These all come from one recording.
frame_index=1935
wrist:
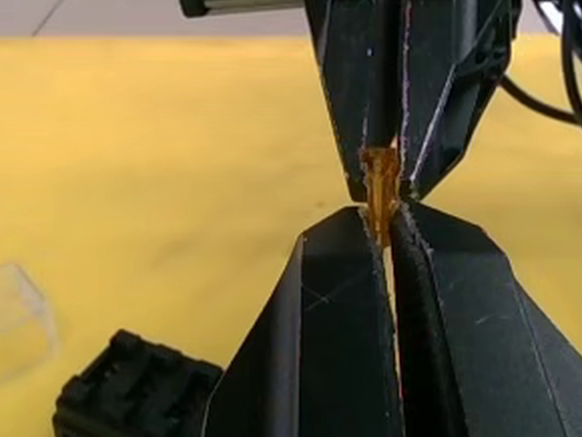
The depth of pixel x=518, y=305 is 7 centimeters.
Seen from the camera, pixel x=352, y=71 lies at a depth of 12 centimeters.
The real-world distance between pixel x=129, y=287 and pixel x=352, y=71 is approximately 21 centimeters.
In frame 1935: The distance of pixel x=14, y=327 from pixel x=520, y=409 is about 25 centimeters.
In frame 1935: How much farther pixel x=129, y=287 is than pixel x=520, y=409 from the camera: 25 centimeters.
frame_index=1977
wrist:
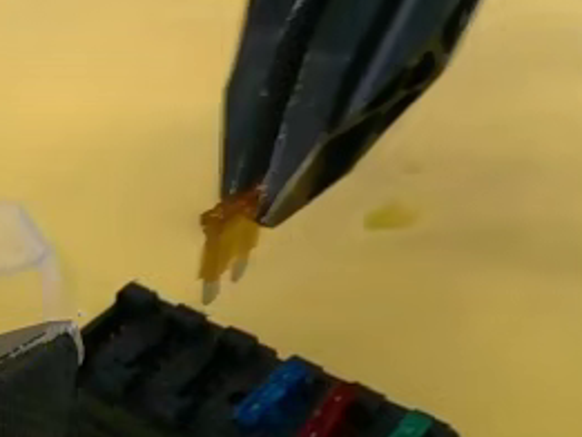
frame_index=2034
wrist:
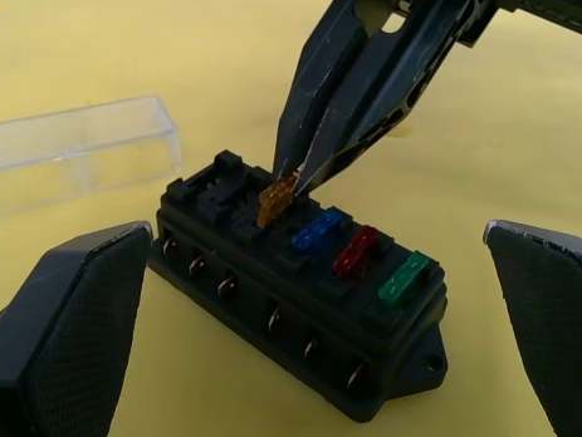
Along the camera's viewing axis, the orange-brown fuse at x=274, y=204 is 14 centimeters out.
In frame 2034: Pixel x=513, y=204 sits 20 centimeters from the camera.
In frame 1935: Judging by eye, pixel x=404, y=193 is 10 centimeters from the camera.
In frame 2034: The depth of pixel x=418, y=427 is 13 centimeters.
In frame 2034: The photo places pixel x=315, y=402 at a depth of 14 centimeters.
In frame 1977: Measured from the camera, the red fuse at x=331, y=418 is 16 centimeters away.
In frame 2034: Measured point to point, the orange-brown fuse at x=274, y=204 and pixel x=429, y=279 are 5 centimeters apart.
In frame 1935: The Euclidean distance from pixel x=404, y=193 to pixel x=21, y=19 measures 56 centimeters.
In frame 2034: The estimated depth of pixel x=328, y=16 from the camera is 14 centimeters.
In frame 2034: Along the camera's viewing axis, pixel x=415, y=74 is 13 centimeters out.
